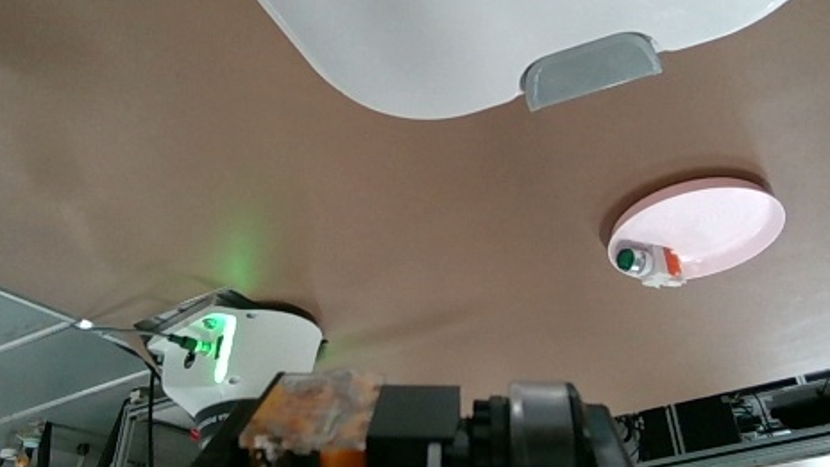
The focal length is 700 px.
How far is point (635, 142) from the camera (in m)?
0.620
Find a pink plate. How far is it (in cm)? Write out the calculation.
Location: (716, 220)
Endpoints: (609, 250), (781, 207)
Size in pixels = sqrt((781 - 609)**2 + (250 - 207)**2) = 177 px
Physical size ~ 17.9 cm
Distance = focal length * physical size / size in pixels = 700 * 17.9 / 177 = 70.8 cm
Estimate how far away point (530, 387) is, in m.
0.143
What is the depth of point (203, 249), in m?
0.707
